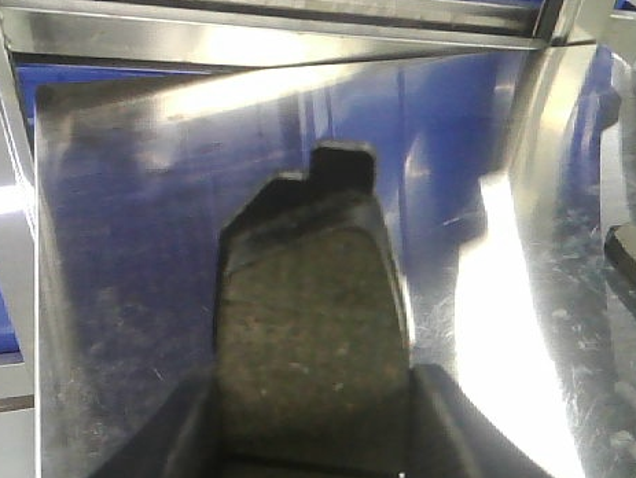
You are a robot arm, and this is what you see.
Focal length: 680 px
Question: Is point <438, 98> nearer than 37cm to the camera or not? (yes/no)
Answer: No

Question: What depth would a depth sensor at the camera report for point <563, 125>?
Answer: 64.3cm

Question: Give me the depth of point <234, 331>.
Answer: 11.2cm

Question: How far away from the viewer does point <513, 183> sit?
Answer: 56.2cm

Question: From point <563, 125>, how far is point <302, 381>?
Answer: 59.4cm

